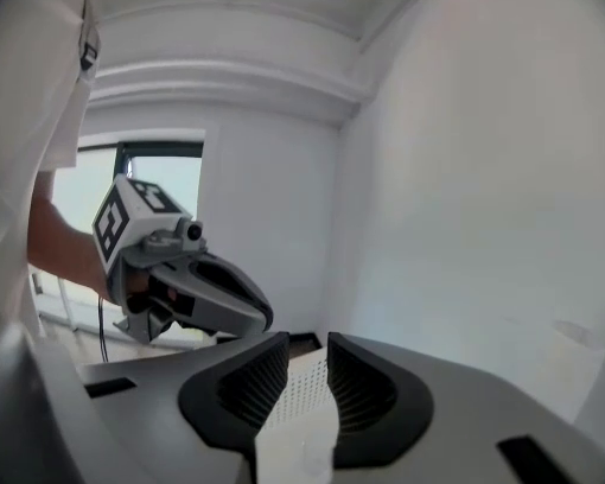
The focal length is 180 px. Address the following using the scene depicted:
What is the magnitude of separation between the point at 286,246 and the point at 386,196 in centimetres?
84.3

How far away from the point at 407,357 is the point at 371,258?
0.931 meters

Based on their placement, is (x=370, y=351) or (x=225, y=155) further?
(x=225, y=155)

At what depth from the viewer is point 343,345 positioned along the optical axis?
0.088 meters

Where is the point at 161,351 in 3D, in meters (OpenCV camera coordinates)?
(-1.232, 0.942, 1.182)

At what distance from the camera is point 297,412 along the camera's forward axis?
0.329 m

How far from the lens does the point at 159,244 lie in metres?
0.137

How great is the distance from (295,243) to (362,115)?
105.4 centimetres

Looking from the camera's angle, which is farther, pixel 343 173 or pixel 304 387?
pixel 343 173

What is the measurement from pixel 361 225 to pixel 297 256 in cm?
61.4

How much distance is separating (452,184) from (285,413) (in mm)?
832

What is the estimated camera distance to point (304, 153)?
4.347 ft

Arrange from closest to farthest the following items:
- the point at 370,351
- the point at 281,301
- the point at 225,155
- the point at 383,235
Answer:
the point at 370,351 < the point at 383,235 < the point at 225,155 < the point at 281,301

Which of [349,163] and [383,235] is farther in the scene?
[349,163]

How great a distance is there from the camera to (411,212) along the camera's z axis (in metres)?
0.682

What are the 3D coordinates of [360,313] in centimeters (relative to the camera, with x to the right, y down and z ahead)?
(34.6, 43.4, 100.4)

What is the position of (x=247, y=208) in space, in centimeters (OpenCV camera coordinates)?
(-40.8, -25.1, 129.0)

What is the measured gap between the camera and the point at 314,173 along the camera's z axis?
1.378 m

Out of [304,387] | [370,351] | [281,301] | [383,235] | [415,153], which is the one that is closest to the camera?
[370,351]

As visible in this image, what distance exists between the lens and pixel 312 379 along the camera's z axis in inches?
13.25

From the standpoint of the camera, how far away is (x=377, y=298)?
86.3 cm

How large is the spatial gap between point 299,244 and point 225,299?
131.5 cm

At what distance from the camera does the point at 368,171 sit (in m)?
0.981
